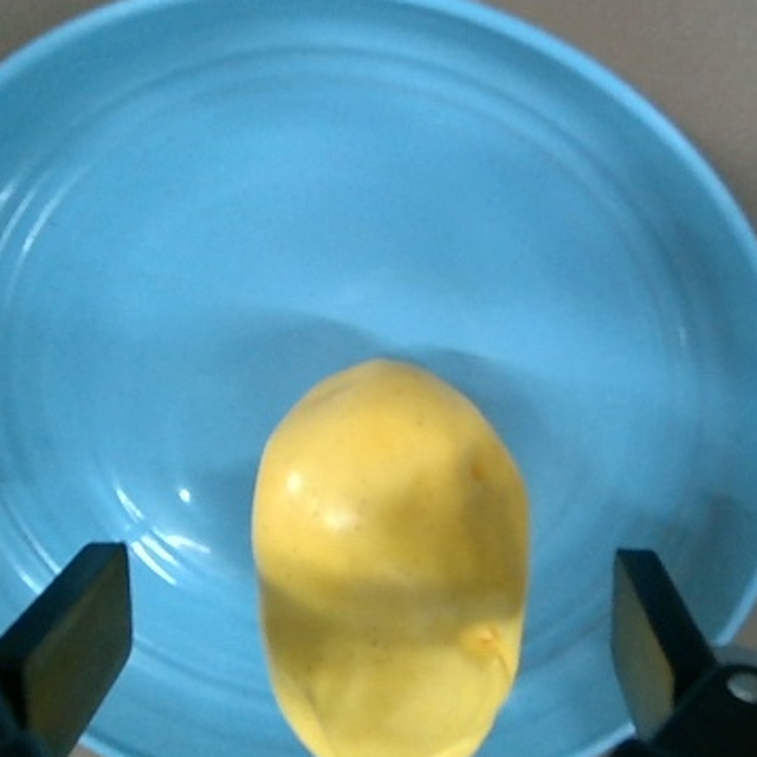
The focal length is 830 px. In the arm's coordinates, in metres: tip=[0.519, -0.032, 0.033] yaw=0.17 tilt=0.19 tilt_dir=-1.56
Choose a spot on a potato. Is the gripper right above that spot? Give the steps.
Potato: at (388, 585)
Spot straight below the gripper: (378, 566)
Offset right in the picture ≈ 0.003 m
Offset up in the picture ≈ 0.012 m, ignoring height (the point only appears below the landing spot because of the viewpoint)
Picture right, in the arm's axes = (cos(yaw), sin(yaw)) = (cos(0.17), sin(0.17)) = (0.986, 0.169)
Picture up, in the arm's axes = (-sin(yaw), cos(yaw)) = (-0.169, 0.986)
Move = offset right × picture right + offset up × picture up = 0.003 × (0.986, 0.169) + 0.012 × (-0.169, 0.986) = (0.001, 0.012) m
New position = tip + move = (0.519, -0.032) + (0.001, 0.012) = (0.520, -0.020) m
Distance to move = √(0.001² + 0.012²) = 0.012 m
Lined up (within 0.02 m)? 0.012 < 0.02, so yes
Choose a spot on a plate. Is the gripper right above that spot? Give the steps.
Plate: at (324, 224)
Spot straight below the gripper: (378, 566)
Offset right in the picture ≈ -0.012 m
Offset up in the picture ≈ 0.063 m
Picture right, in the arm's axes = (cos(yaw), sin(yaw)) = (cos(0.17), sin(0.17)) = (0.986, 0.169)
Picture up, in the arm's axes = (-sin(yaw), cos(yaw)) = (-0.169, 0.986)
Move = offset right × picture right + offset up × picture up = -0.012 × (0.986, 0.169) + 0.063 × (-0.169, 0.986) = (-0.022, 0.060) m
New position = tip + move = (0.519, -0.032) + (-0.022, 0.060) = (0.497, 0.028) m
Distance to move = √((-0.022)² + 0.060²) = 0.064 m
Lined up (within 0.02 m)? 0.064 ≥ 0.02, so no
